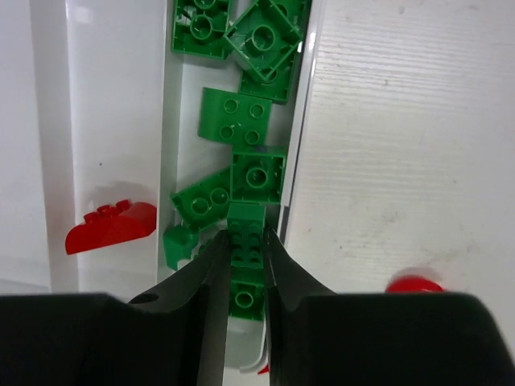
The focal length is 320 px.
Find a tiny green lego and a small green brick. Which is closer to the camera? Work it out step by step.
Tiny green lego: at (235, 118), depth ≈ 19.4 cm
Small green brick: at (179, 240), depth ≈ 21.6 cm
Comparison: 19.4 < 21.6
Closer: tiny green lego
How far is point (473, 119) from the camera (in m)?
0.213
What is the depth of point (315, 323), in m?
0.032
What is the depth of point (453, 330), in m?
0.031
